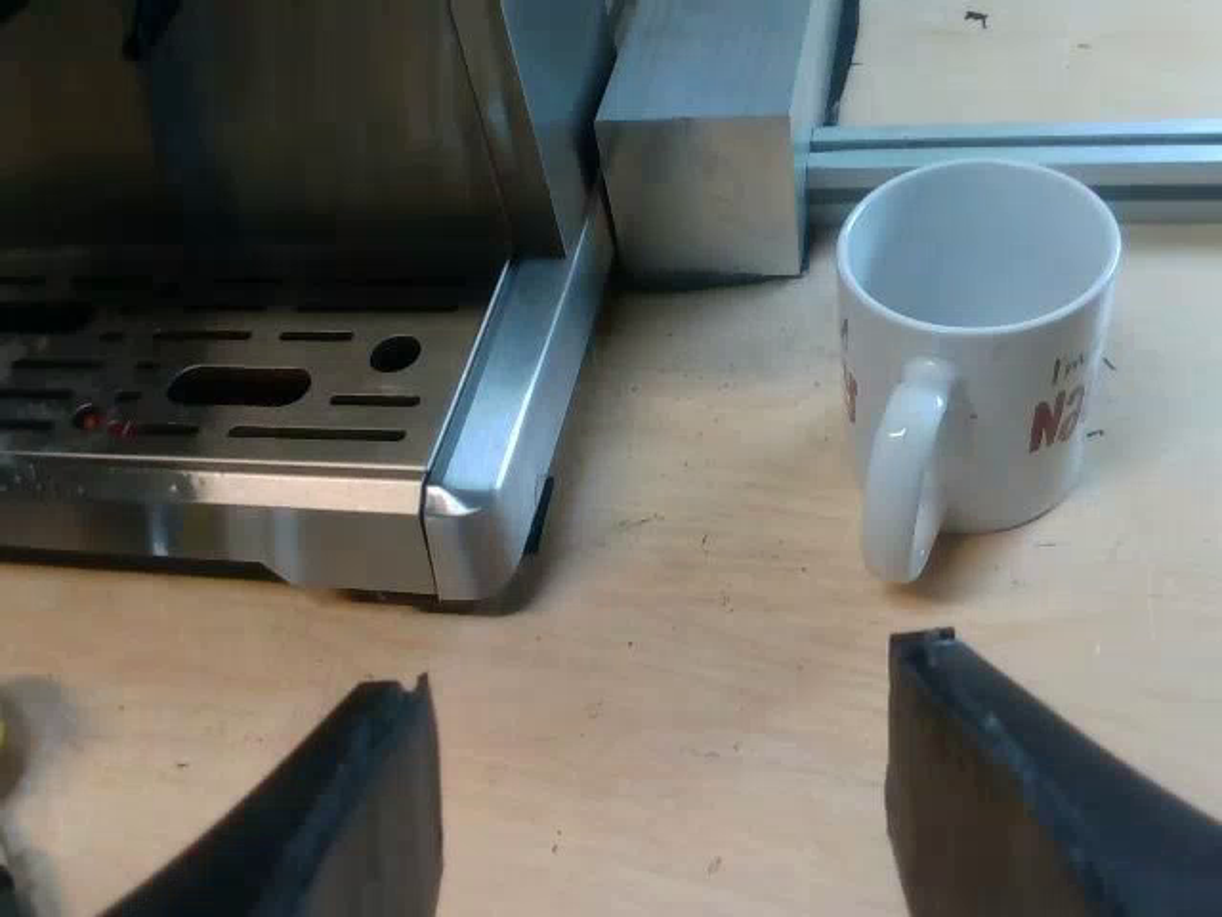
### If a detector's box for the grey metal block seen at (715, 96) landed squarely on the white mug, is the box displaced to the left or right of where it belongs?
Right

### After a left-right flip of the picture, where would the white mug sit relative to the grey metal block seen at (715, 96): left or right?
Left

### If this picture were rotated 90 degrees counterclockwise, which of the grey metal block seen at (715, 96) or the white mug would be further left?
The grey metal block

